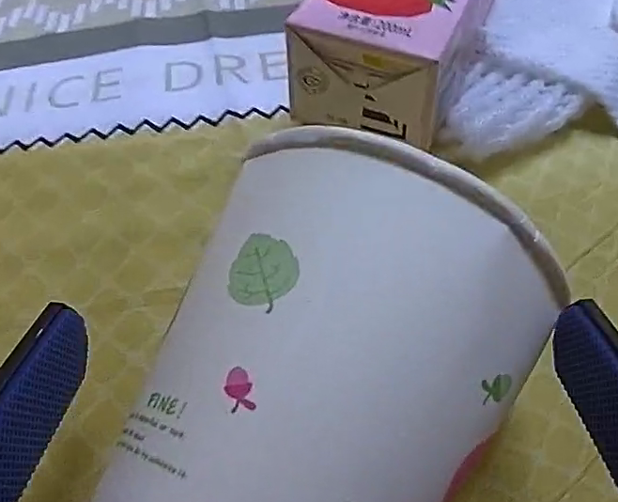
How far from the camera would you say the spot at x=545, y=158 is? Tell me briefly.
Its depth is about 19.7 centimetres.
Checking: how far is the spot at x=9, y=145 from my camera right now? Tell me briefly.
The spot at x=9, y=145 sits about 18.7 centimetres away.
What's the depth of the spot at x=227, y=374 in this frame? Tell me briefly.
About 8.9 centimetres.
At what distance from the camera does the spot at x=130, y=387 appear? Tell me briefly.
Roughly 14.1 centimetres from the viewpoint.
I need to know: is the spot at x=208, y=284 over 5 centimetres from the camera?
yes
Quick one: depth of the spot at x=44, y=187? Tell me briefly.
Roughly 17.7 centimetres from the viewpoint.
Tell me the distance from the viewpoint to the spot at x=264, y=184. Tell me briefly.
10.4 centimetres.
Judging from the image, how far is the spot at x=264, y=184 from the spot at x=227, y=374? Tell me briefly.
I'd say 3.5 centimetres.
